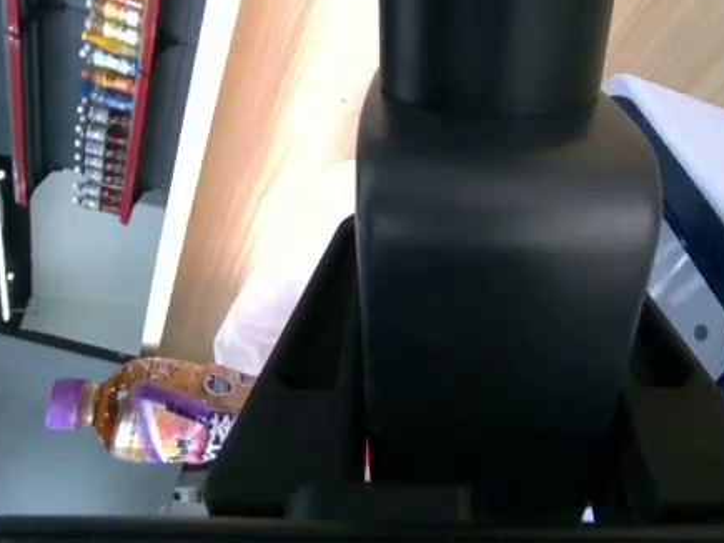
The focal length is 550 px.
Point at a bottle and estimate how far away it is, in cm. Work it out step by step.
Position in the image: (158, 412)
Edge pixels: (141, 462), (155, 358)
Apparent span = √((155 - 141)² + (462 - 358)²) = 105 px
Actual span ≈ 6.3 cm
Distance = focal length × actual span / apparent span = 550 × 6.3 / 105 = 33.0 cm
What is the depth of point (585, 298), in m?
0.07
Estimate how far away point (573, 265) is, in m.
0.06
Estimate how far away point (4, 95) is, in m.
1.80
